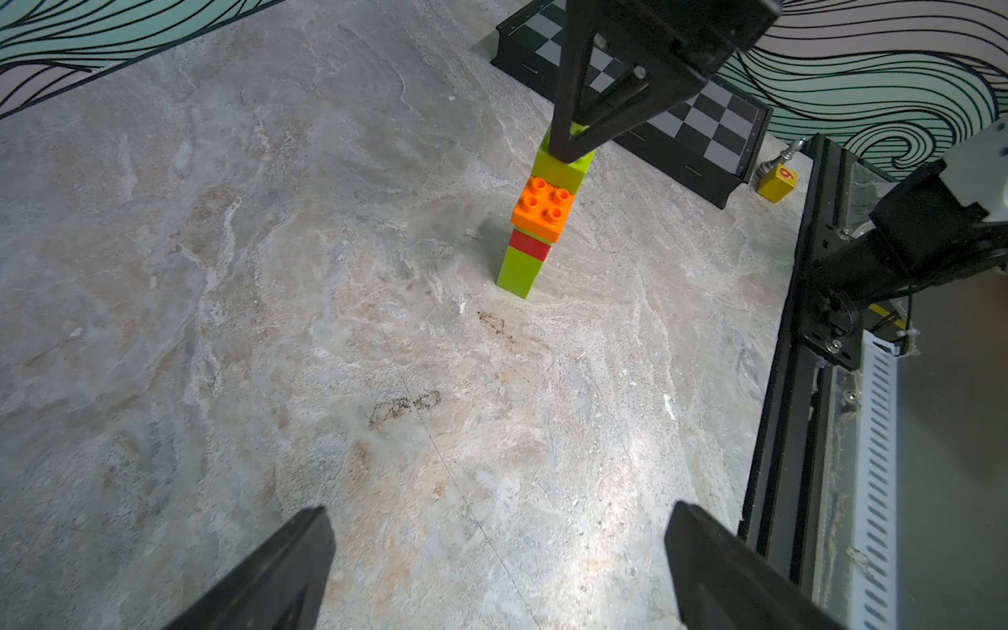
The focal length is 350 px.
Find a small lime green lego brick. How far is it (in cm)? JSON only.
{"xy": [565, 176], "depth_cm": 23.5}
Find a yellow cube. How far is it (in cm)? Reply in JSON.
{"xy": [778, 182], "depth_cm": 45.2}
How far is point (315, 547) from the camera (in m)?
0.09
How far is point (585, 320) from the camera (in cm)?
33.7
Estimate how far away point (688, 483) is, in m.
0.29
